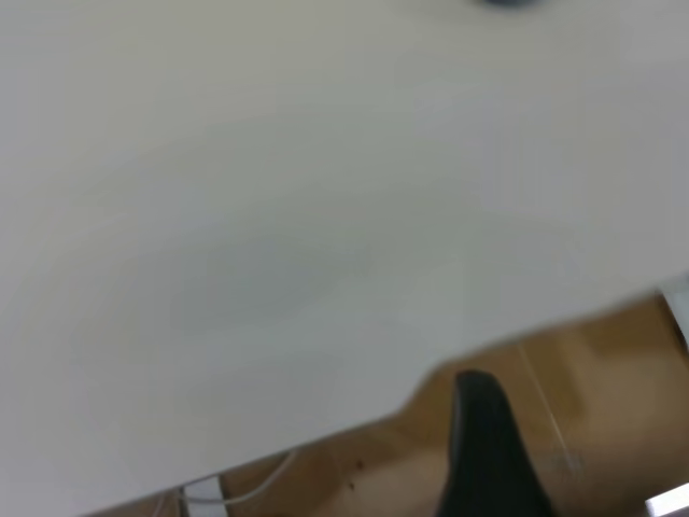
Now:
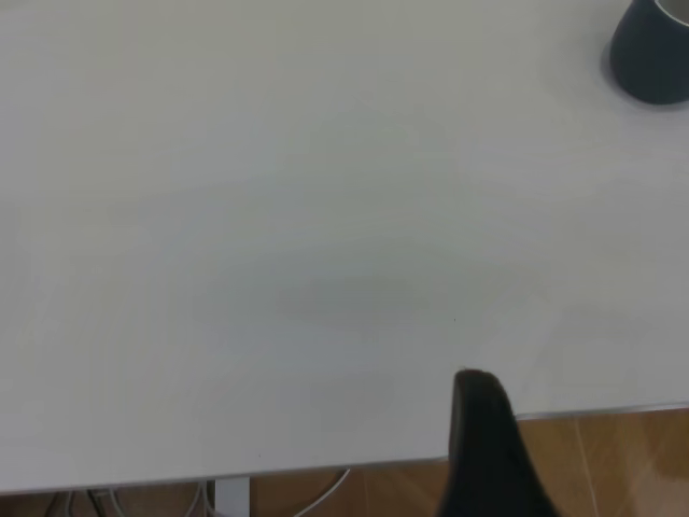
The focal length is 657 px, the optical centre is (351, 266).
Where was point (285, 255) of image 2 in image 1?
[184, 247]
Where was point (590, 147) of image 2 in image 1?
[471, 71]
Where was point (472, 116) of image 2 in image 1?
[347, 61]
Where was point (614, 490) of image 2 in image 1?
[557, 381]
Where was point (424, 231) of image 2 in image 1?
[323, 191]
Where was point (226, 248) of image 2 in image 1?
[119, 252]
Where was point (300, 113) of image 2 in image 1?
[167, 90]
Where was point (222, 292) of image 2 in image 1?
[125, 300]
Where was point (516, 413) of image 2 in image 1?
[447, 355]
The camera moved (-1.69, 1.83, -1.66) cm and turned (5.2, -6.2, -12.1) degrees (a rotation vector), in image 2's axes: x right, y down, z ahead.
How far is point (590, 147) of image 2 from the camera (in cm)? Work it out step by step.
In image 1: (471, 71)
Lens distortion: small
With the camera's turn undone = (471, 71) rotated by (-5.2, 6.2, 12.1) degrees = (575, 166)
Shift in y = 166 - 147 = 19 px
Pixels from centre = 166 - 266 = -100 px
Depth = (focal length * move down - pixels from centre * move ahead) / shift = (657 * 1.83 - (-100) * (-1.66)) / 19 = (1202.31 - 166) / 19 = 1036.31 / 19 = 54.5 cm
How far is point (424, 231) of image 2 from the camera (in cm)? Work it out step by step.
In image 1: (323, 191)
Lens distortion: small
With the camera's turn undone = (323, 191) rotated by (-5.2, 6.2, 12.1) degrees = (404, 254)
Shift in y = 254 - 231 = 23 px
Pixels from centre = 254 - 266 = -12 px
Depth = (focal length * move down - pixels from centre * move ahead) / shift = (657 * 1.83 - (-12) * (-1.66)) / 23 = (1202.31 - 19.92) / 23 = 1182.39 / 23 = 51.4 cm
